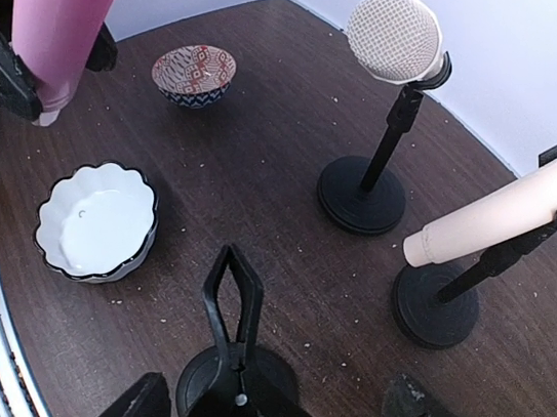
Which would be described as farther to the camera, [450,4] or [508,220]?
[450,4]

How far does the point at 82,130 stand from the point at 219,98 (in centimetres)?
20.7

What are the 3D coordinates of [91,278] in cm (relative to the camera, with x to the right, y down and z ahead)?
(-17.4, 6.5, 28.8)

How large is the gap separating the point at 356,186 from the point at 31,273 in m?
0.394

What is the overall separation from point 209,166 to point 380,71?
0.980 feet

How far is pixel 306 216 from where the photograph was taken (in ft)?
1.315

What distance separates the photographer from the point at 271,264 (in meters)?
0.364

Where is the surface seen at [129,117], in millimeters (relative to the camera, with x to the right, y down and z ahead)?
(-213, -131, 457)

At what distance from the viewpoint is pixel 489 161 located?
497mm

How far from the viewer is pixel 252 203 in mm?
402

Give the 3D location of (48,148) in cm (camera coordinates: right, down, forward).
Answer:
(-32.4, -8.5, 41.3)

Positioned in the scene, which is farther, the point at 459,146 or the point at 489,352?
the point at 459,146

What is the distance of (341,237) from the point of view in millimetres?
392

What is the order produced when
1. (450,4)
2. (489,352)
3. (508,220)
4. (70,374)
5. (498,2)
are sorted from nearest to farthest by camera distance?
(508,220) → (70,374) → (489,352) → (498,2) → (450,4)

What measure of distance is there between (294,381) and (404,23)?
0.300 metres

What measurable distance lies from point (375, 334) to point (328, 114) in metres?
0.318

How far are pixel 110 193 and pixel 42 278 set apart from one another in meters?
0.127

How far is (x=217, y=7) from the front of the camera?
0.705 metres

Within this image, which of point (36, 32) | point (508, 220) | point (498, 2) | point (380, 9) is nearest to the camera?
point (36, 32)

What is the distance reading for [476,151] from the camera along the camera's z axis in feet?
1.659

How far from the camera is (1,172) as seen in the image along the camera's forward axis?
0.382 meters

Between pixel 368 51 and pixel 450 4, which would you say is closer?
pixel 368 51

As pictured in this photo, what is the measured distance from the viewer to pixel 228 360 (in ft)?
0.312
